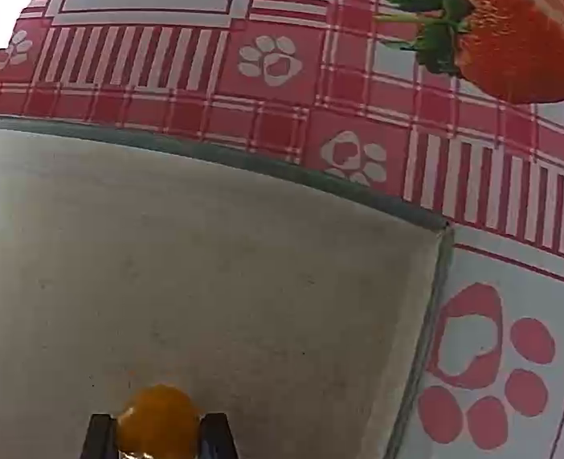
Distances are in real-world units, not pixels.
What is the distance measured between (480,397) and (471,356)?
12 mm

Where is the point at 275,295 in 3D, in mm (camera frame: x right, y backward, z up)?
(-2, -132, -17)

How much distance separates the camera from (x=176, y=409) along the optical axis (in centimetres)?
11.5

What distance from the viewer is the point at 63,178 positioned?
141 millimetres

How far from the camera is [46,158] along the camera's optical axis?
0.133m

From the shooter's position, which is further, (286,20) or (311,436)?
(286,20)

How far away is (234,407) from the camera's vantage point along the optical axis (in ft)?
0.417

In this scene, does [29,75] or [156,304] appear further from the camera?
[29,75]

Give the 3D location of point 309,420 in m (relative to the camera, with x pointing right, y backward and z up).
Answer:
(0.009, -0.125, -0.050)

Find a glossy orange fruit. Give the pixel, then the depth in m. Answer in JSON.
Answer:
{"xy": [157, 427], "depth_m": 0.111}

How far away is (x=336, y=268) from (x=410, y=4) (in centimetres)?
9.2

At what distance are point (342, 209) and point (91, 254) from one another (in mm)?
74

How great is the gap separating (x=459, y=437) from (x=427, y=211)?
66mm

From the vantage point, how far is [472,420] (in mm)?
125

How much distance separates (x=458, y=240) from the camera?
13.4cm

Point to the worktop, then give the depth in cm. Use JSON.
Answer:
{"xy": [327, 96], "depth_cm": 14.5}

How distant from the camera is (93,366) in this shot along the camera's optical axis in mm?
131

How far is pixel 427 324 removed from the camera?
0.100 meters
